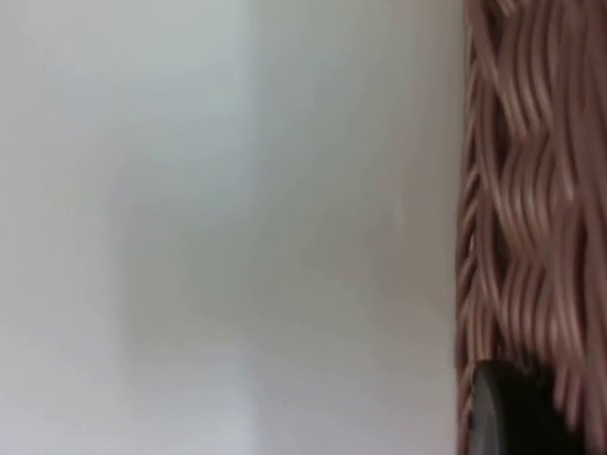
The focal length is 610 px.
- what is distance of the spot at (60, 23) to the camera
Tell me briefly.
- Relative to the camera, the spot at (60, 23) sits at a depth of 122 millimeters.
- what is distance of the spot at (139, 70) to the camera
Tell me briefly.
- Relative to the camera, the spot at (139, 70) sits at a depth of 127 millimeters.
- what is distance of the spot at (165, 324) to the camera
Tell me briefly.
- Relative to the camera, the spot at (165, 324) sits at a depth of 131 millimeters.
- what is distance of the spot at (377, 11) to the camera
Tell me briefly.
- Relative to the camera, the spot at (377, 11) sits at a depth of 145 millimeters.
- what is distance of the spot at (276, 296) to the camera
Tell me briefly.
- Relative to the camera, the spot at (276, 296) sits at a depth of 139 millimeters.
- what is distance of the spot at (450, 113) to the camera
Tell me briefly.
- Relative to the camera, the spot at (450, 113) sits at a depth of 153 millimeters.
